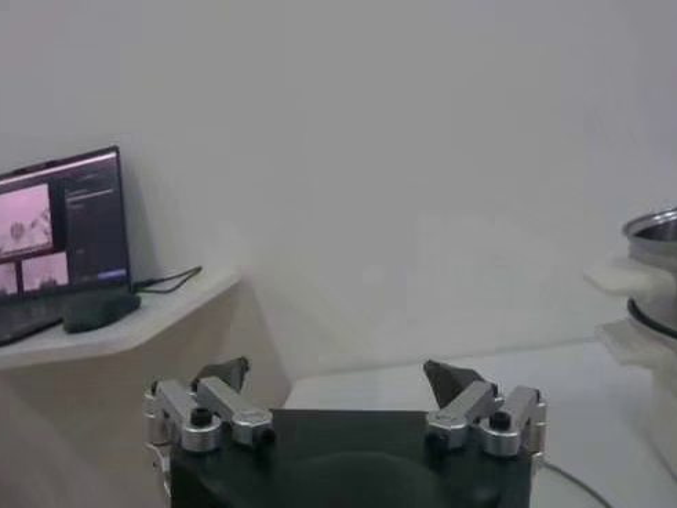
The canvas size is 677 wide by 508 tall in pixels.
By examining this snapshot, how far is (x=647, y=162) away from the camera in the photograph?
2.243ft

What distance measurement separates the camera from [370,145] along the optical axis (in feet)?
2.425

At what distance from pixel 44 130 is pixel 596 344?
102.5 centimetres

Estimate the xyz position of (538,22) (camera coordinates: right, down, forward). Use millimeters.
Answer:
(295, -341, 678)

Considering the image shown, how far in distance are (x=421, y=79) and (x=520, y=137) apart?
0.177 metres

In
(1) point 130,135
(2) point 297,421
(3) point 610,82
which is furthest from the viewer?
(1) point 130,135

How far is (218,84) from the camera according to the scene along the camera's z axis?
764 millimetres

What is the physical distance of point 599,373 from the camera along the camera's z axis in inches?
24.35

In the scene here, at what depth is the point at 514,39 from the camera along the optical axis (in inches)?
27.01

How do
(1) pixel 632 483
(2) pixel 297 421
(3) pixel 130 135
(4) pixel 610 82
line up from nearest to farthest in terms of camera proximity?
(2) pixel 297 421 < (1) pixel 632 483 < (4) pixel 610 82 < (3) pixel 130 135

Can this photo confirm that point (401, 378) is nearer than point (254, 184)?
Yes

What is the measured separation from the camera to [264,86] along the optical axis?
752mm

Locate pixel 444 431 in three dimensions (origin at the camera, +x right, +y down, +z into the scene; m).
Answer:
(0.037, 0.063, 0.161)

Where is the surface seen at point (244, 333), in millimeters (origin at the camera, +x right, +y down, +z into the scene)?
(-171, 144, 816)

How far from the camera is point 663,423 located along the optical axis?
1.344 ft

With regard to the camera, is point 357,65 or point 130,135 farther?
point 130,135

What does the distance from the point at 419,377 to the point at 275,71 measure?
54.4cm

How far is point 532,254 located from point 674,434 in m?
0.364

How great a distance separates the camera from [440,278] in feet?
2.460

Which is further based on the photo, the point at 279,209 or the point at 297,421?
the point at 279,209

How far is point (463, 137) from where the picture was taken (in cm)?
71.6

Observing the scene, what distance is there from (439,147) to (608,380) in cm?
40.4

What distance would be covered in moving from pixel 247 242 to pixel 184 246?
0.122 metres
